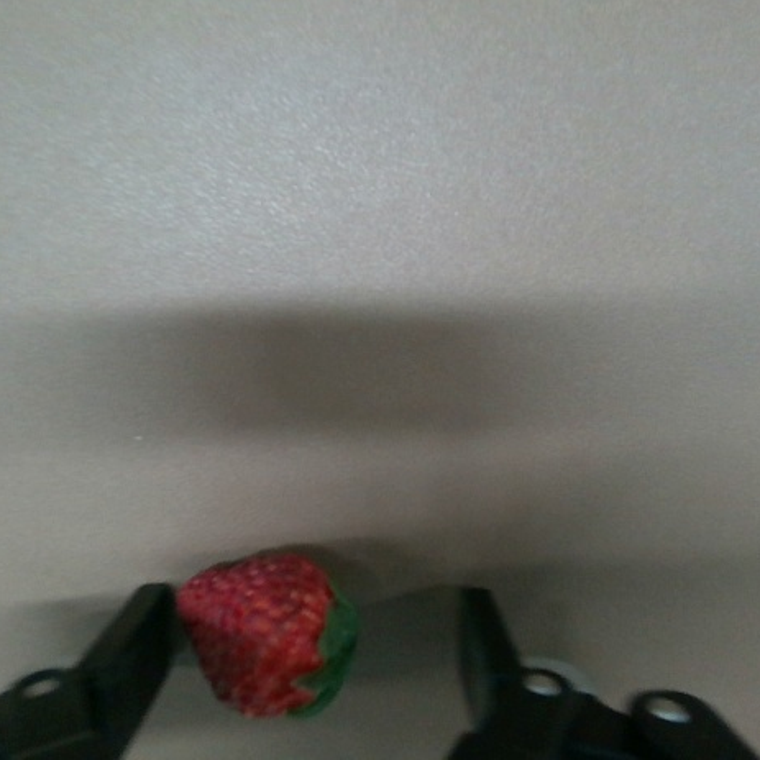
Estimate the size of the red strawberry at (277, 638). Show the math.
Real span ≈ 3.3 cm
Edge pixels: (244, 560), (310, 714)
Apparent span = √((310 - 244)² + (714 - 560)²) = 168 px
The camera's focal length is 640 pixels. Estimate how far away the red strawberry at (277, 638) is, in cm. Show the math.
Depth = focal length × real span / apparent span = 640 × 3.3 / 168 = 12.6 cm
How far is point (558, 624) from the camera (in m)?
0.152
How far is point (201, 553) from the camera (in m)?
0.146
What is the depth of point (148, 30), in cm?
12.8
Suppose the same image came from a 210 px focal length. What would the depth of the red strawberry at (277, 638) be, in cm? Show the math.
Depth = focal length × real span / apparent span = 210 × 3.3 / 168 = 4.1 cm
